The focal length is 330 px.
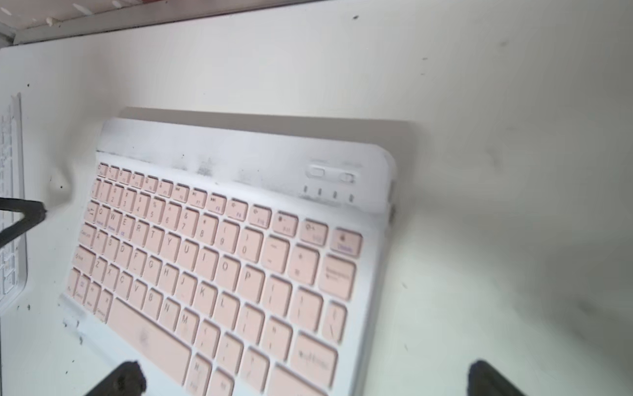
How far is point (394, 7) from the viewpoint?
16.5cm

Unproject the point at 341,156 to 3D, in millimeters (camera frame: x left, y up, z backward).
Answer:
(-11, 18, -153)

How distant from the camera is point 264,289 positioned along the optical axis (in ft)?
0.533

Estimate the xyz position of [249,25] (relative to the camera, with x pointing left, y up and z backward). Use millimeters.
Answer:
(45, 106, -214)

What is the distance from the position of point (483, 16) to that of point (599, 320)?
0.117m

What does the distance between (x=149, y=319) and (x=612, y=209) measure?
23.4cm

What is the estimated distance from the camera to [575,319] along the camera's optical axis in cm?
11.5

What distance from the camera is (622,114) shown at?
0.384ft

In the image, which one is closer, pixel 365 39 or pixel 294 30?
pixel 365 39

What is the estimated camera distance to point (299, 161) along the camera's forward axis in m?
0.165

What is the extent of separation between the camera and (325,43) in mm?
182

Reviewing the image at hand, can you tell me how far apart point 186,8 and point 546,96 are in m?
0.280

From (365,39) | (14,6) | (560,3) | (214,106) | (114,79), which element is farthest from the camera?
(14,6)

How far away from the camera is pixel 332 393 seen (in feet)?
0.452

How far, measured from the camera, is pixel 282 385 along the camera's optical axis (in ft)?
0.491

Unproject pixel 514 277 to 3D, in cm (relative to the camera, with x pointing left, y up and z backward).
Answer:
(-7.2, -2.7, -12.4)

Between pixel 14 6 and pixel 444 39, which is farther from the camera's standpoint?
pixel 14 6

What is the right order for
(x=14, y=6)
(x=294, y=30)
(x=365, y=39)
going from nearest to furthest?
(x=365, y=39)
(x=294, y=30)
(x=14, y=6)

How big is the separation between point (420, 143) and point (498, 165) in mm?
32

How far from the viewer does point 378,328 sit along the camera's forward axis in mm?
146

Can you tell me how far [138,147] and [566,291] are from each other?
0.846 ft

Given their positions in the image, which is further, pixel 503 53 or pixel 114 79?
pixel 114 79
